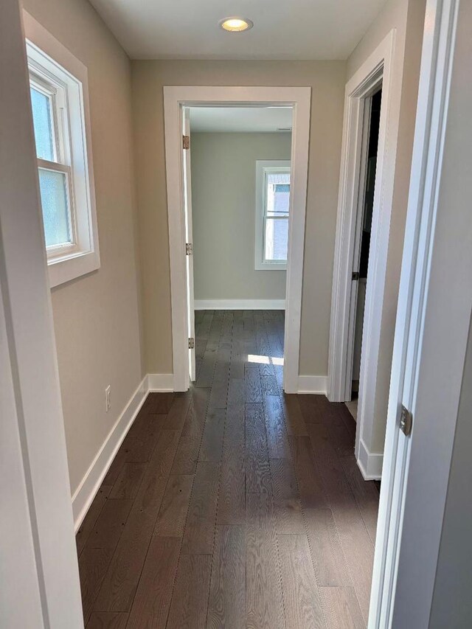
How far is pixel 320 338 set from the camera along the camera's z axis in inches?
123

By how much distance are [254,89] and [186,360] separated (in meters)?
1.98

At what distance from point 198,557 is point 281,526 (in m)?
0.40

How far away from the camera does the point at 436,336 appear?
79cm

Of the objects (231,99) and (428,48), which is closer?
(428,48)

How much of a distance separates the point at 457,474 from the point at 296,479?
4.76 ft

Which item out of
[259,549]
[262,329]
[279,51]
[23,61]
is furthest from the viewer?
[262,329]

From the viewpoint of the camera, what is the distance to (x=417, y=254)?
2.65ft

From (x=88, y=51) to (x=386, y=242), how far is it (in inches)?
67.5

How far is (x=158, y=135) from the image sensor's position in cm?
283

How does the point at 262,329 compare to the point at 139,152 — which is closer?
the point at 139,152

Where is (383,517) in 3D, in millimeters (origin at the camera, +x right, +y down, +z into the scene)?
(367, 504, 1021)

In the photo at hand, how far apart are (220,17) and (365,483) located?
2.53 meters

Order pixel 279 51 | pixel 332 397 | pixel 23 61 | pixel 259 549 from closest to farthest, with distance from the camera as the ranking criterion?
pixel 23 61, pixel 259 549, pixel 279 51, pixel 332 397

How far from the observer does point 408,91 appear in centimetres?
179

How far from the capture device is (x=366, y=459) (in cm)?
218

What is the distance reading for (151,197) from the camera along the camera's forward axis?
9.58 ft

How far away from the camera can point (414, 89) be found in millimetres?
1787

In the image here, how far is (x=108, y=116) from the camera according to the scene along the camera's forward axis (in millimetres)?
2297

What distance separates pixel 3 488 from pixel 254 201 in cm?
542

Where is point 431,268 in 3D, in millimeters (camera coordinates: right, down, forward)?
(367, -87, 771)

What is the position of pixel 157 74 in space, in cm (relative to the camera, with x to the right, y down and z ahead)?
(-52, -160, 273)
